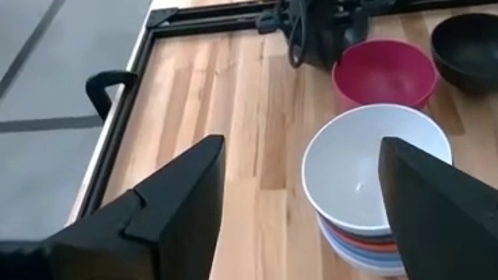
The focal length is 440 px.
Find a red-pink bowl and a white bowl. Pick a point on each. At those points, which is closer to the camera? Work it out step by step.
Red-pink bowl: at (385, 73), depth ≈ 70.3 cm
White bowl: at (340, 157), depth ≈ 47.3 cm
Compare the depths: 47.3 < 70.3
Answer: white bowl
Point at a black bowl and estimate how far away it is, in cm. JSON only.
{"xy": [485, 46], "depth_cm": 70.7}
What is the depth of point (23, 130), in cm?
207.9
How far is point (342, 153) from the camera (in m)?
0.47
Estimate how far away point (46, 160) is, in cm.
191.2
